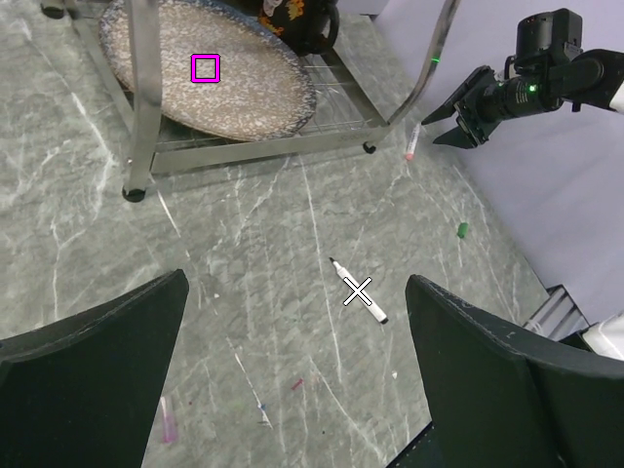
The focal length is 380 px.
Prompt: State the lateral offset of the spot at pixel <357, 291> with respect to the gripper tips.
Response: Right by 6.4 cm

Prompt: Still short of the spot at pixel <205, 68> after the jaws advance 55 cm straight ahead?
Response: No

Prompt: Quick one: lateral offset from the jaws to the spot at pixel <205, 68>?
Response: Left by 13.4 cm

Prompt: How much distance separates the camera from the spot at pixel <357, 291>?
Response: 49.9 cm

